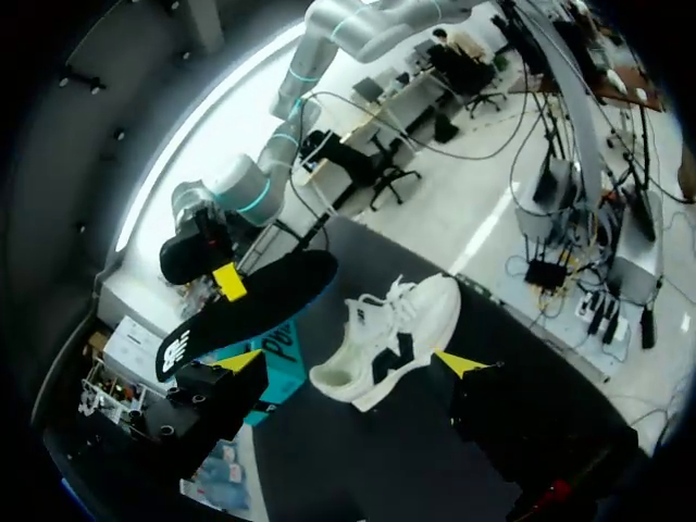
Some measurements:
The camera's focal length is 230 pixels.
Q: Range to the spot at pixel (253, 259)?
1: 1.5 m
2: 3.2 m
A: 2
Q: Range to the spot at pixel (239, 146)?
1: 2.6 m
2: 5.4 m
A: 1
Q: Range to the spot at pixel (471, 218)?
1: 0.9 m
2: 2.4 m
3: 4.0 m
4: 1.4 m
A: 4
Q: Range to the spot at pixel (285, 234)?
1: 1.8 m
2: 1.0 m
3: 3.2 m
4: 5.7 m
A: 3
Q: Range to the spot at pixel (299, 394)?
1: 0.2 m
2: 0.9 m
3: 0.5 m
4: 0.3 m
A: 3
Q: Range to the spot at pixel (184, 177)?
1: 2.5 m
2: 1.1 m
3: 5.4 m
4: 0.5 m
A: 1
